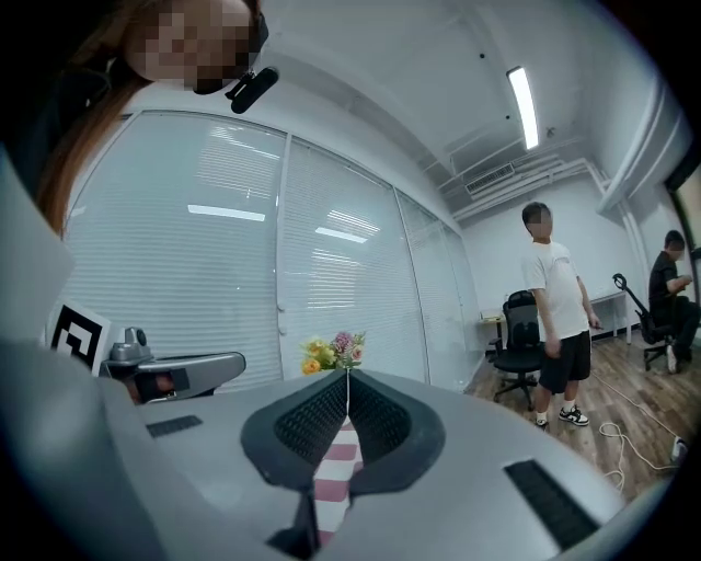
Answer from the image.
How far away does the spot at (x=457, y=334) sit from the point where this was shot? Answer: 5.6ft.
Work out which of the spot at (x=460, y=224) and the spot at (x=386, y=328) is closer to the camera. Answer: The spot at (x=386, y=328).
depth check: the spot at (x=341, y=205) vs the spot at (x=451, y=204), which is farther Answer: The spot at (x=451, y=204).
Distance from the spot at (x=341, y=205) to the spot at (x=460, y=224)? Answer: 9.5ft.
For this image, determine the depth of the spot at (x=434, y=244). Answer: 5.9ft.
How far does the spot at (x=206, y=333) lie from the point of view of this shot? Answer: 1.5ft.
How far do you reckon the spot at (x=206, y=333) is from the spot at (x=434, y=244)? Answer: 6.9ft.
